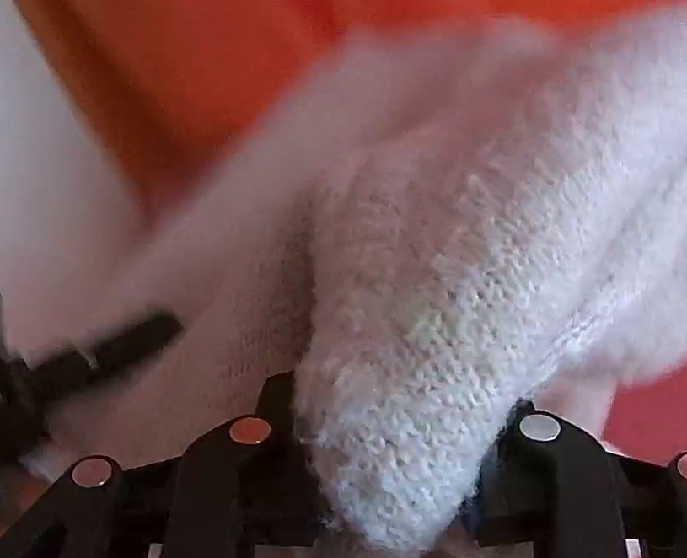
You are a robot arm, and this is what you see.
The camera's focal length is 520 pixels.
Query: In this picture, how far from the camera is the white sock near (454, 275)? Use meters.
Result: About 0.076 m from the camera.
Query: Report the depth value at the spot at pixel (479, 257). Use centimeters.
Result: About 7.5 cm from the camera.
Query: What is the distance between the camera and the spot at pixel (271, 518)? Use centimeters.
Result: The camera is 7.0 cm from the spot at pixel (271, 518).
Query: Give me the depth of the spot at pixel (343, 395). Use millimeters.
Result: I'd estimate 74 mm.
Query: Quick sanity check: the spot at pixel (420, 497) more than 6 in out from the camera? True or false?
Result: false
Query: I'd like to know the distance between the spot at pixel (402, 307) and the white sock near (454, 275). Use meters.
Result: They're about 0.009 m apart.
